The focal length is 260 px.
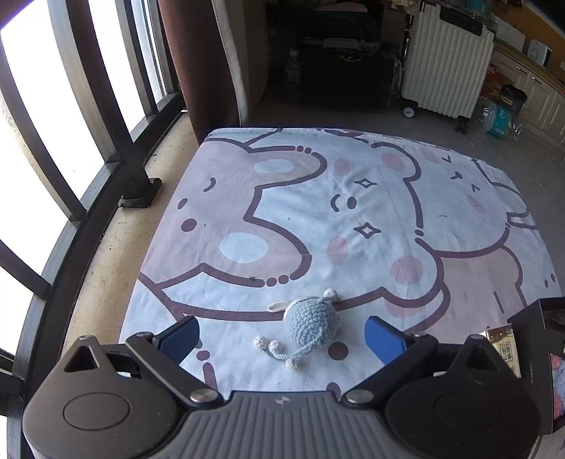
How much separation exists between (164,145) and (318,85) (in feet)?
1.960

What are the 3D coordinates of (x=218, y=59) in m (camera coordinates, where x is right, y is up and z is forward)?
(-0.117, 0.367, 0.376)

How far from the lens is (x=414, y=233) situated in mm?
347

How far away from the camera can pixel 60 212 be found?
0.297 metres

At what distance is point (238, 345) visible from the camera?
0.900 feet

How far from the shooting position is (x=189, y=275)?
12.82 inches

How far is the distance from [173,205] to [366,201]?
1.009 feet

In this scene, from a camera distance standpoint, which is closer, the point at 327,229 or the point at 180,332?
the point at 180,332

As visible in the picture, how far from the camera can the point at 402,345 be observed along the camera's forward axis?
3.72 inches

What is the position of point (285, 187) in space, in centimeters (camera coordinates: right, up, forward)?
(0.6, 11.0, 40.1)

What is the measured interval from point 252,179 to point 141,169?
0.775 ft

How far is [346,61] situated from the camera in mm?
724

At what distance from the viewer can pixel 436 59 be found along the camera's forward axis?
2.177ft

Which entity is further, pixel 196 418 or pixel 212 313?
pixel 212 313

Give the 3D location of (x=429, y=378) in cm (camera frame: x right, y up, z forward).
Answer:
(4.3, -3.5, 6.2)

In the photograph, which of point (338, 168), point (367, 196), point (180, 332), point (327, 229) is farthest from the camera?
point (338, 168)

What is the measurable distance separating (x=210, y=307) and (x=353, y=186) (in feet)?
0.922

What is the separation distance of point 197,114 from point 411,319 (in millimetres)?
538

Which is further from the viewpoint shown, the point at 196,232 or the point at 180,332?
the point at 196,232

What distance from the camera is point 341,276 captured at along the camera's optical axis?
313 mm

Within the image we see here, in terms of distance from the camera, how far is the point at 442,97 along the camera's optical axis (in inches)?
31.27

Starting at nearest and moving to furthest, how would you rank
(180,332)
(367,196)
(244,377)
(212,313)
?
(180,332) → (244,377) → (212,313) → (367,196)

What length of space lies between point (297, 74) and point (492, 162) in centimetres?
86.2
